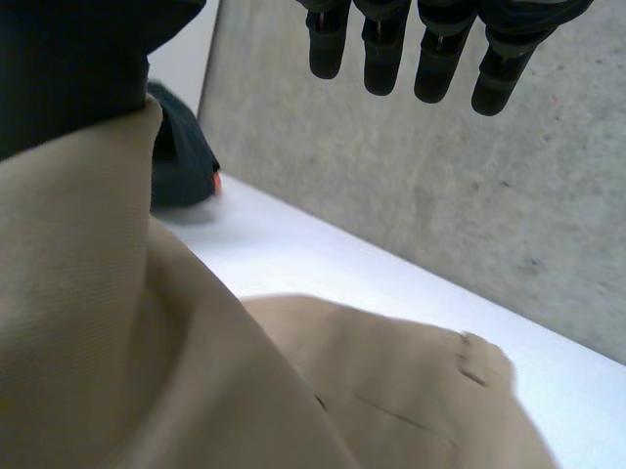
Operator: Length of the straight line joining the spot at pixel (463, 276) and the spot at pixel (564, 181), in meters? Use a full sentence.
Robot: The straight-line distance between the spot at pixel (463, 276) and the spot at pixel (564, 181) is 0.191 m.
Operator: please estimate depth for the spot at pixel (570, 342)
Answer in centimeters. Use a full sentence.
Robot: The distance from the camera to the spot at pixel (570, 342) is 50.6 cm.
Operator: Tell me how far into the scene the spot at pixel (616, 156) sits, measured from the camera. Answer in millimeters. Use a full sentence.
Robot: In this image, the depth of the spot at pixel (616, 156) is roughly 474 mm.
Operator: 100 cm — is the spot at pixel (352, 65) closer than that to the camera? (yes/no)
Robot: yes
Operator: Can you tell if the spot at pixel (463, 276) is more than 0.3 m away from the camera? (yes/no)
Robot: yes
